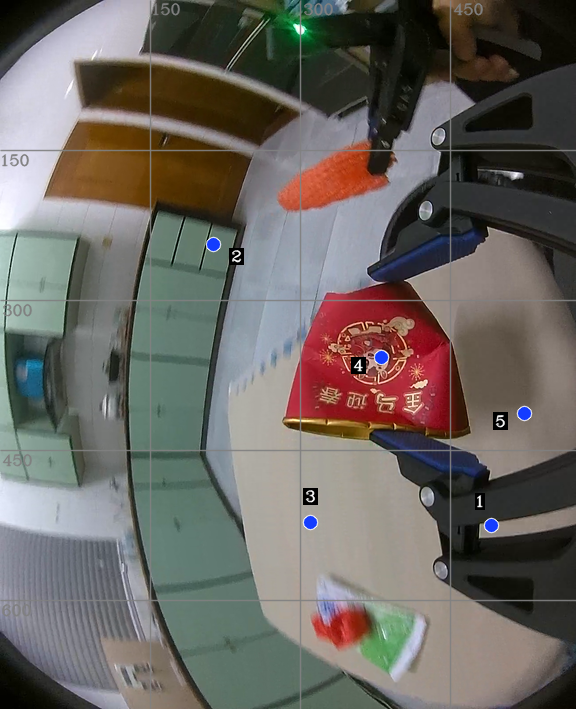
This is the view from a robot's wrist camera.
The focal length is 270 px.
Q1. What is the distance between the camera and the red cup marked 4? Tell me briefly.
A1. About 12.4 cm from the camera.

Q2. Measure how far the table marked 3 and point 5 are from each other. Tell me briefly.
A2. Approximately 28.2 cm.

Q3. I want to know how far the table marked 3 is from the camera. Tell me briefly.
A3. The depth is 30.6 cm.

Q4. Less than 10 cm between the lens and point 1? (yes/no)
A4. no

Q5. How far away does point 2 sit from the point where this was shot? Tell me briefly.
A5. 189.0 cm, roughly.

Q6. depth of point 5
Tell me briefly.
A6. About 13.8 cm from the camera.

